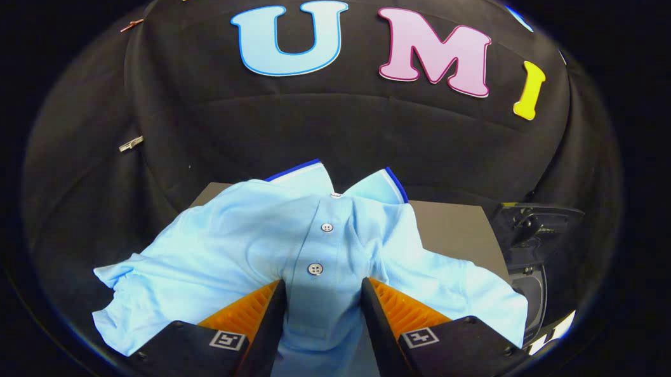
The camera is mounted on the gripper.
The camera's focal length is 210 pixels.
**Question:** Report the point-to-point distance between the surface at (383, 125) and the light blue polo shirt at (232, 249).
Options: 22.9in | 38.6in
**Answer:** 22.9in

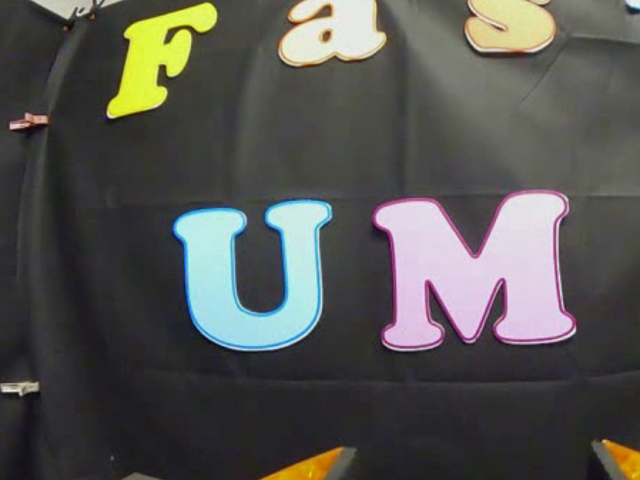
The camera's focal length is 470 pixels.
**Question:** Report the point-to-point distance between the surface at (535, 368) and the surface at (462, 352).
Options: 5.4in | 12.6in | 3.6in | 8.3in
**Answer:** 5.4in

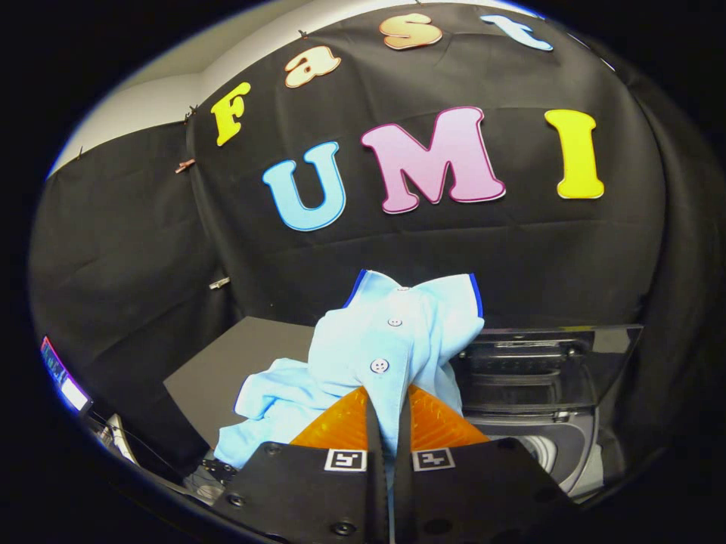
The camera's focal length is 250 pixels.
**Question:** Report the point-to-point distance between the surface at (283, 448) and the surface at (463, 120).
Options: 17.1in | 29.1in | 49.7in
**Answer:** 29.1in

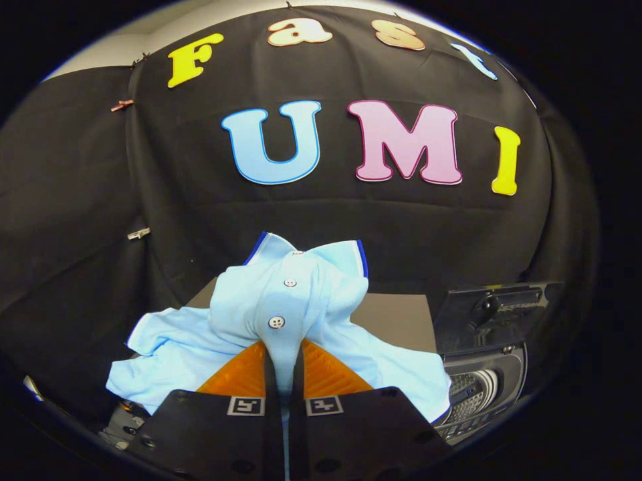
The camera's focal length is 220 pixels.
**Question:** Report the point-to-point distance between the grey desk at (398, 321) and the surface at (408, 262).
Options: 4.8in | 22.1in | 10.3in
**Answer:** 22.1in

